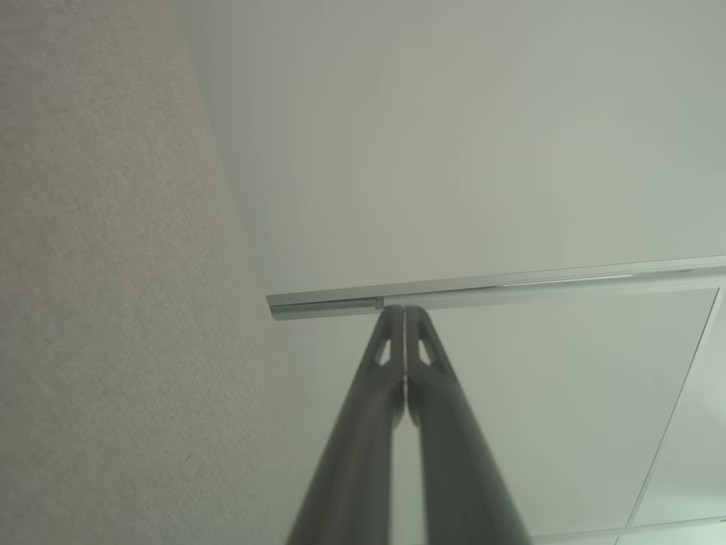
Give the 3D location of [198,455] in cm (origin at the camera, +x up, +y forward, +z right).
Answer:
(-13.0, 27.0, -11.6)

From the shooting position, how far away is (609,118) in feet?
1.955

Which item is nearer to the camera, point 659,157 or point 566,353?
point 659,157

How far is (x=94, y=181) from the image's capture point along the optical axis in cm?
21.9

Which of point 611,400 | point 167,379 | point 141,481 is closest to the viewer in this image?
point 141,481

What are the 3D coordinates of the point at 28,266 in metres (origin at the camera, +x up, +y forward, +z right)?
(0.003, 0.174, -0.145)

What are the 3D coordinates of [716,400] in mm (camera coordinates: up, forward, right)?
(-349, 867, 968)

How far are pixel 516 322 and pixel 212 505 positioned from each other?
0.699 m

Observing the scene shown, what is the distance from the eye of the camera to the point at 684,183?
62.9 centimetres

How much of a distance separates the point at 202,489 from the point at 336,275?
1.755 ft

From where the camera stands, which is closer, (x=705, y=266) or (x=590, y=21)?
(x=590, y=21)

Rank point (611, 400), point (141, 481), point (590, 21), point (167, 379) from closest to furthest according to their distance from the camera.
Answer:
1. point (141, 481)
2. point (167, 379)
3. point (590, 21)
4. point (611, 400)

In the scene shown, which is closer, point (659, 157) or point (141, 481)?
point (141, 481)

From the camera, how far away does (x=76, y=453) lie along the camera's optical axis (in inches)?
7.13

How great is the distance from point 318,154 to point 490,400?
71.1 cm

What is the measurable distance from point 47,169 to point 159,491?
0.610ft

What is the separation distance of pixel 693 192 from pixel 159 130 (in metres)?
0.855

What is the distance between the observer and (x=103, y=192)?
0.225 metres

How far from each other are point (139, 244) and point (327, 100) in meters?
0.470

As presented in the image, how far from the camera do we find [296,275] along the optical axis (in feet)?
2.570

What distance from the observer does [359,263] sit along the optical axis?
762 millimetres

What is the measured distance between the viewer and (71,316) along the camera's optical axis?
19.2 centimetres

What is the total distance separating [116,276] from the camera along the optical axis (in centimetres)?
22.5
